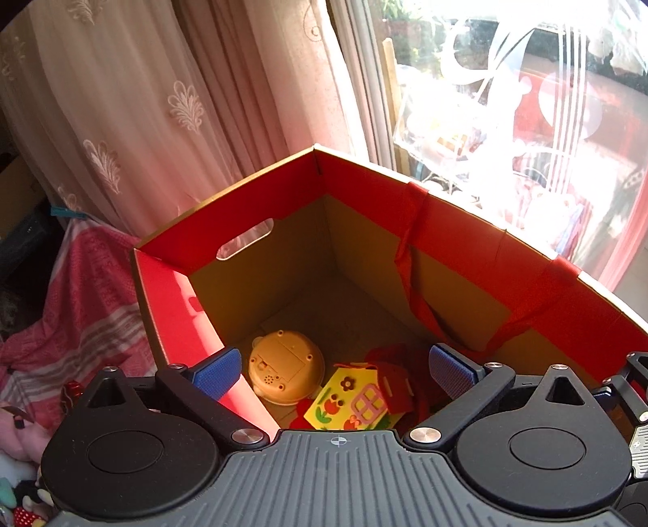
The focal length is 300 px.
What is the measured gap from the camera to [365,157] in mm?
638

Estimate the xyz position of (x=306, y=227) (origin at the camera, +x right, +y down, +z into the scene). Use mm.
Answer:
(-41, -67, 417)

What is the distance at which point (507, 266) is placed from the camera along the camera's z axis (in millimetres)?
225

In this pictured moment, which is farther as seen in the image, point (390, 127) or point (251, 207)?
point (390, 127)

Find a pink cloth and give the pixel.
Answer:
[61, 308]

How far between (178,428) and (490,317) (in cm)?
28.5

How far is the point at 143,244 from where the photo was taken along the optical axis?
0.276m

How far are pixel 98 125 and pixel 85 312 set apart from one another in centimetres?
34.6

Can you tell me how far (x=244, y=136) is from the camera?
22.01 inches

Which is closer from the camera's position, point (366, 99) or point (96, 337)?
point (96, 337)

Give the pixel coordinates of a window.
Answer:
(527, 101)

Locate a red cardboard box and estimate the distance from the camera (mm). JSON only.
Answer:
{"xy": [365, 178], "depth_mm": 316}

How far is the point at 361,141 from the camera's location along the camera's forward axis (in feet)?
1.959

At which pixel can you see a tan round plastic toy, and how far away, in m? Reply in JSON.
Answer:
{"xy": [284, 371], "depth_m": 0.369}

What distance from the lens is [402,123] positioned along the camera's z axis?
0.709 metres

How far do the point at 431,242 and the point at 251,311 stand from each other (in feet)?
0.927

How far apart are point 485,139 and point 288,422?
634 millimetres

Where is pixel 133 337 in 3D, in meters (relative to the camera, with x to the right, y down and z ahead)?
(-0.400, 0.124, 0.490)

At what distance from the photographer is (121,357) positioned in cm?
47.9

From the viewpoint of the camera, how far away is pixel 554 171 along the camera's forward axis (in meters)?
0.446

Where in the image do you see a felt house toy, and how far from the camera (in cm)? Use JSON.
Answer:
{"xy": [352, 401], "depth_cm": 30.3}

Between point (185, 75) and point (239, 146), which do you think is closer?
point (185, 75)
